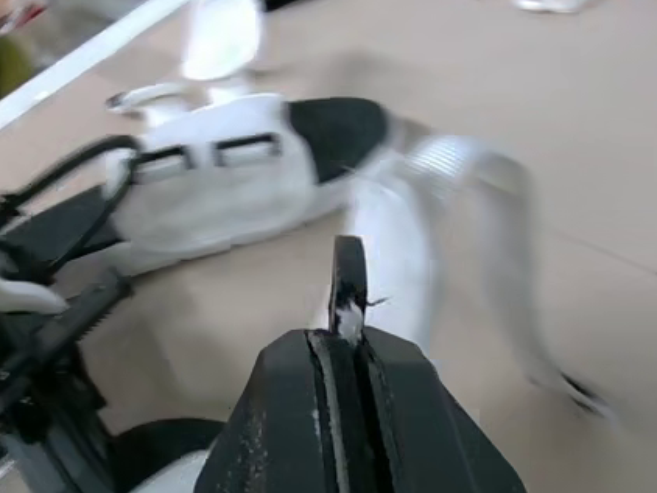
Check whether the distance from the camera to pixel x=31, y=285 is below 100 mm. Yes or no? no
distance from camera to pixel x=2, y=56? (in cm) approx. 88.9 cm
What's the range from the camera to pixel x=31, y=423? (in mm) approx. 210 mm
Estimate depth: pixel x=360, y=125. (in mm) approx. 345 mm
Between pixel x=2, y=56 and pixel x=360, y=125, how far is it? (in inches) approx. 30.5 in
